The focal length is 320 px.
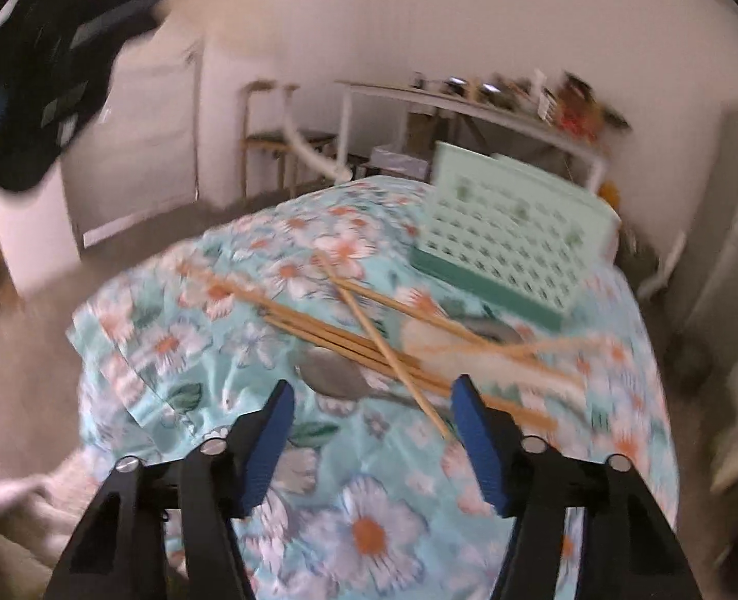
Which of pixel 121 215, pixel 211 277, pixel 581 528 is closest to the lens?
pixel 581 528

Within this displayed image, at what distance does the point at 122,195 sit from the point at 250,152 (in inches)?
30.89

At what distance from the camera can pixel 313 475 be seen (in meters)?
0.15

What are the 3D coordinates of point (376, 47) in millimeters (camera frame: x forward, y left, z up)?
(1823, -56, 1888)

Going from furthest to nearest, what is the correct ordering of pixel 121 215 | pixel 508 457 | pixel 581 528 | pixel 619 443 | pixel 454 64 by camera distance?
pixel 454 64 > pixel 121 215 > pixel 619 443 > pixel 581 528 > pixel 508 457

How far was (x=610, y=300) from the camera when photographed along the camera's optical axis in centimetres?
35.6

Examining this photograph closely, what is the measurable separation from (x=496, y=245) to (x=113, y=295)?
1.251ft

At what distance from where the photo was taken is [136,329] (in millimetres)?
211

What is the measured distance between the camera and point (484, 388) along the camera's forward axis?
0.728 ft

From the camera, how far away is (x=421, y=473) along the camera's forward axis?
0.16m

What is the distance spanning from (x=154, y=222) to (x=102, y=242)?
0.32 m

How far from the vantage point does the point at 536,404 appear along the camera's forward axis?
0.706 feet

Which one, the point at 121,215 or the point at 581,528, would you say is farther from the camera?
the point at 121,215

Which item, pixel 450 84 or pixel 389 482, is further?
pixel 450 84

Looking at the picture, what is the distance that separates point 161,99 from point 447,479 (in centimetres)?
193.3

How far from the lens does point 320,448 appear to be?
166mm

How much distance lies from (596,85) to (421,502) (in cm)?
249.7

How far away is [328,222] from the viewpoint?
36.7 cm

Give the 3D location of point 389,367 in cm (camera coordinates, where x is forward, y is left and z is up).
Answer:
(22.0, -1.5, -4.8)

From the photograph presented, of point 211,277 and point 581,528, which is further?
point 211,277

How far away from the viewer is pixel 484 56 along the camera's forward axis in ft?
5.73

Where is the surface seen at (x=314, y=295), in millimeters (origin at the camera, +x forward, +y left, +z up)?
(271, 47, 4)

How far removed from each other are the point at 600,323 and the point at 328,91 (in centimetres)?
208.3
